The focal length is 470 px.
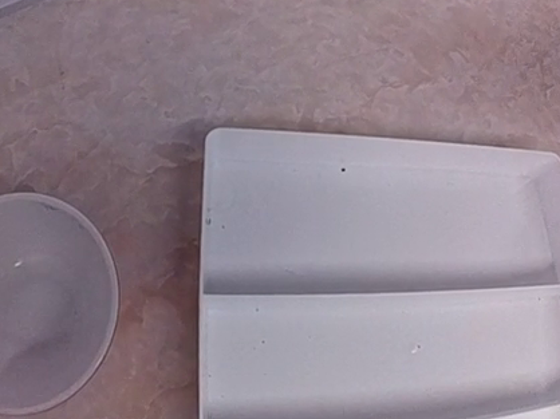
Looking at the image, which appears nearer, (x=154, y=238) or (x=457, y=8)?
(x=154, y=238)

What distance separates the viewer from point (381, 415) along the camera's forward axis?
0.867 ft

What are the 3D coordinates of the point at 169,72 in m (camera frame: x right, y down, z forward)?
(-0.084, -0.103, 0.343)

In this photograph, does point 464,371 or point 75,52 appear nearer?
point 464,371

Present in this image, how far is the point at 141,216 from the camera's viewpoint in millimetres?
297

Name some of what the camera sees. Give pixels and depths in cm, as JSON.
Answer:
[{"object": "translucent bowl", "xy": [18, 300], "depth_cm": 24.8}]

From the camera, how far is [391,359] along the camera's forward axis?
279 millimetres

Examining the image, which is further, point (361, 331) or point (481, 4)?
point (481, 4)

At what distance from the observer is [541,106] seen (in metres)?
0.39

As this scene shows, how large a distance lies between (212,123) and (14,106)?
0.16m

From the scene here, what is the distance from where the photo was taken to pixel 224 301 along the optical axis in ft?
0.92

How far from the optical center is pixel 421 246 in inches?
12.30

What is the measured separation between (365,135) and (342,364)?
0.544 ft

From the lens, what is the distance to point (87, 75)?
334 millimetres

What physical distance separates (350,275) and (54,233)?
0.18m

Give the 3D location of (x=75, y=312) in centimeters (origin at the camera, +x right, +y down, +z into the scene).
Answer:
(-11.6, 5.8, 24.8)

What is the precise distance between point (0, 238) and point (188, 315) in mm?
121

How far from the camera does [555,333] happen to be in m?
0.30
